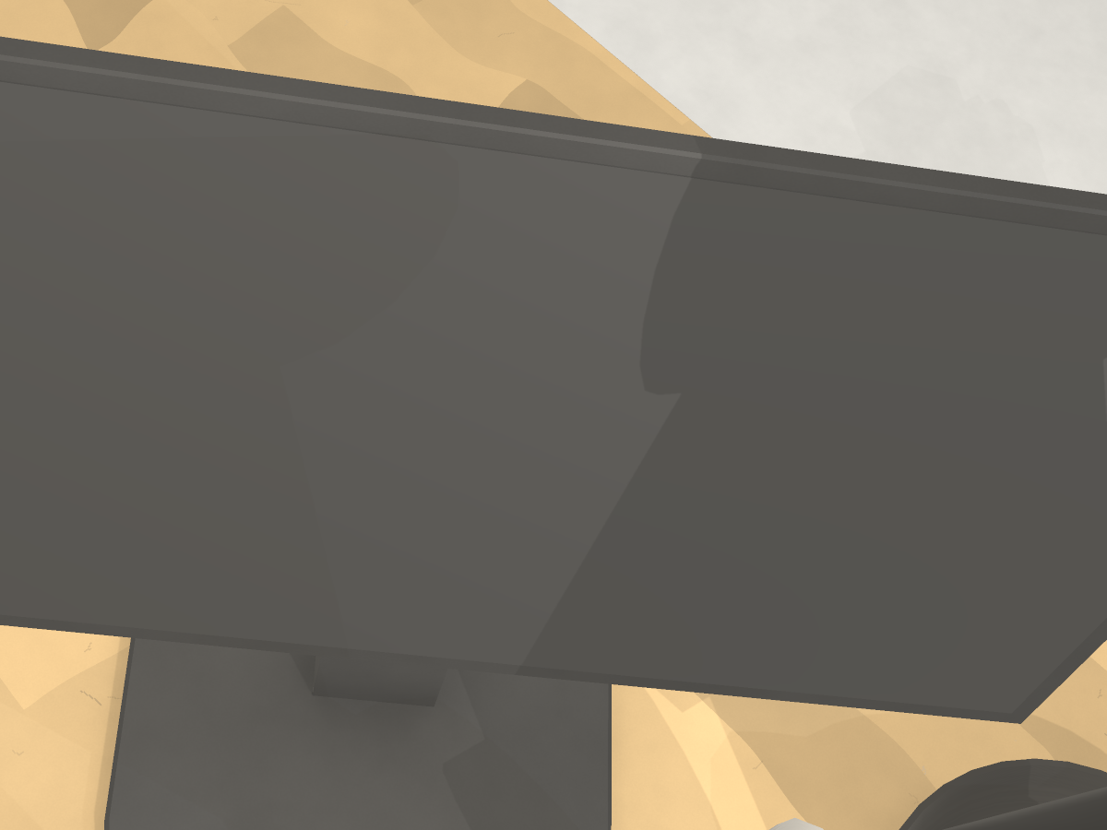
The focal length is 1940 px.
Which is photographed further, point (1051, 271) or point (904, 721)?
point (904, 721)

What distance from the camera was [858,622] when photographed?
0.773 m

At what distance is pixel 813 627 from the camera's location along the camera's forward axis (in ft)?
2.551

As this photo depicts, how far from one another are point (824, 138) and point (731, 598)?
149.2 cm

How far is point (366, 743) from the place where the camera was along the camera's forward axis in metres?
0.860

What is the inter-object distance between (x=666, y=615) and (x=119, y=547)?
0.214 metres

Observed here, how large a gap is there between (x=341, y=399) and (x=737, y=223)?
0.513 feet

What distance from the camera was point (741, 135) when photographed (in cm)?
215.9

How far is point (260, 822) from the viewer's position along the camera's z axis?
83.2 centimetres

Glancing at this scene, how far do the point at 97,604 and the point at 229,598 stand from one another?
5.4 cm

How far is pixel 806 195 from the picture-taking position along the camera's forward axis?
1.786ft

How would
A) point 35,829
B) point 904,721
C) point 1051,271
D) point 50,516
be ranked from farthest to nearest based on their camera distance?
point 904,721, point 35,829, point 50,516, point 1051,271

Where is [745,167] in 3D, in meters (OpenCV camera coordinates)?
(0.053, -0.068, 0.535)

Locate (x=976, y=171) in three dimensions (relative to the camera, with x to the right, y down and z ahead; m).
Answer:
(0.480, -0.277, 2.199)

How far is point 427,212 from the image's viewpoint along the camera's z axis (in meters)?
0.554

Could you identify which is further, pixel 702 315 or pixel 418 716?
pixel 418 716

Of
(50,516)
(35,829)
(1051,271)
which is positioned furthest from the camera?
(35,829)

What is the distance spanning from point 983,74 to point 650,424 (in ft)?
5.738

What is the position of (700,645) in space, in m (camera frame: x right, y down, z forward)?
(0.060, 0.094, 0.793)

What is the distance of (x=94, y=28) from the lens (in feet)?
3.463

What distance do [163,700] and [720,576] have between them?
0.878 feet

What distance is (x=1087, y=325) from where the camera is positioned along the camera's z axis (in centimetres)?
59.5
